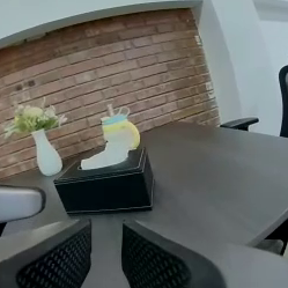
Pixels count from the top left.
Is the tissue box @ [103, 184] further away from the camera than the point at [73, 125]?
No.
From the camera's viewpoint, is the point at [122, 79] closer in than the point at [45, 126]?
No.
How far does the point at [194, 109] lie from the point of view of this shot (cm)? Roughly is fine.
113 cm.
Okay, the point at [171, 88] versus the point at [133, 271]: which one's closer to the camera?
The point at [133, 271].
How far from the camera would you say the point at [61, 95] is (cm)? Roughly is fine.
82 cm.
